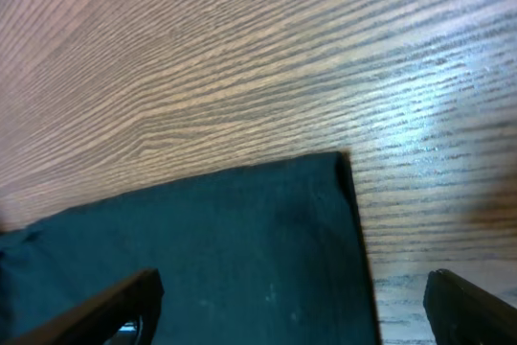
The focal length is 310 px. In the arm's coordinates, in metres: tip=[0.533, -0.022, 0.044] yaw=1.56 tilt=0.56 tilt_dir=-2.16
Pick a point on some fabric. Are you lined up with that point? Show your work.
Fabric: at (245, 234)
Going straight down, the gripper lands at: (344, 236)
Error right in the picture ≈ -0.054 m
Error up in the picture ≈ -0.008 m
Picture right, in the arm's axes = (cos(yaw), sin(yaw)) = (cos(1.56), sin(1.56)) = (0.011, 1.000)
Picture up, in the arm's axes = (-sin(yaw), cos(yaw)) = (-1.000, 0.011)
Move = error right × picture right + error up × picture up = -0.054 × (0.011, 1.000) + (-0.008) × (-1.000, 0.011) = (0.007, -0.054) m
Goal = tip + move = (0.533, -0.022) + (0.007, -0.054) = (0.540, -0.076) m
Length of the move = √(0.007² + (-0.054)²) = 0.054 m
Lined up (within 0.02 m)? 0.054 ≥ 0.02, so no
